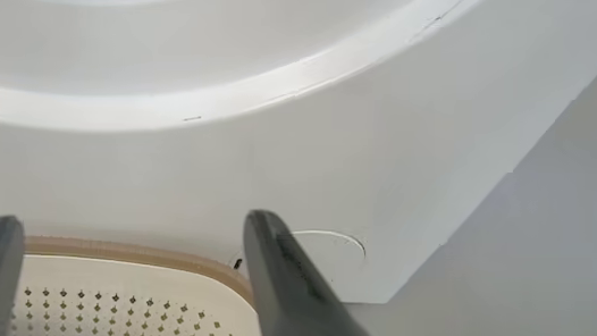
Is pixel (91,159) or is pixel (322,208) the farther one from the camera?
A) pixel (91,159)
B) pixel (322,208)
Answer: B
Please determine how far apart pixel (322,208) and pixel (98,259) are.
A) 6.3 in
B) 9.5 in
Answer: A
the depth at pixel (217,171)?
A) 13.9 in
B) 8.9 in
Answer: A
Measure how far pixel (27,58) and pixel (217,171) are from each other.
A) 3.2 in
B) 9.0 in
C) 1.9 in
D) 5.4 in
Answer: D
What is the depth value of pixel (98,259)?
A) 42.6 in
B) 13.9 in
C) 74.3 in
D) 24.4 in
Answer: B
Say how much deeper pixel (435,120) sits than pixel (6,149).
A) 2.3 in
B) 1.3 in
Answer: A
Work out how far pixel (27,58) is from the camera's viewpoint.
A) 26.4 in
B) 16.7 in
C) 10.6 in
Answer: C
